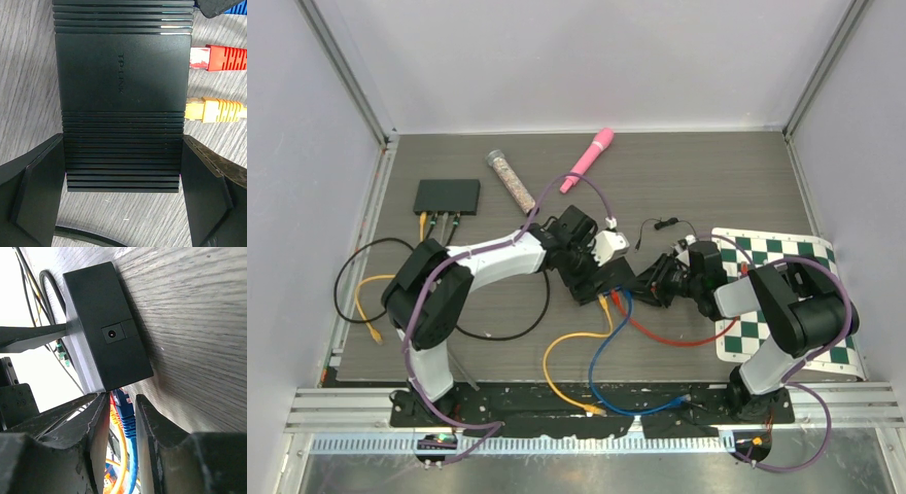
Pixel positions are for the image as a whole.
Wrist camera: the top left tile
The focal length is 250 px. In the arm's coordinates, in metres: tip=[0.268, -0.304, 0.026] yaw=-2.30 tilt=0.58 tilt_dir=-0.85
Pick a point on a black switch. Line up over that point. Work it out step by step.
Black switch: at (121, 83)
Where the gripper would land: (120, 138)
Gap right in the picture ≈ -0.001 m
Gap up in the picture ≈ 0.037 m
Picture right, in the arm's axes = (cos(yaw), sin(yaw)) = (cos(-2.30), sin(-2.30)) = (-0.666, -0.746)
Picture up, in the arm's axes = (-sin(yaw), cos(yaw)) = (0.746, -0.666)
Move = gap right * picture right + gap up * picture up = -0.001 * (-0.666, -0.746) + 0.037 * (0.746, -0.666) = (0.028, -0.024) m
New position = tip + move = (0.268, -0.304) + (0.028, -0.024) = (0.296, -0.328) m
Length of the move = sqrt(0.028^2 + (-0.024)^2) = 0.037 m
Already lined up (within 0.02 m)? 0.037 >= 0.02, so no
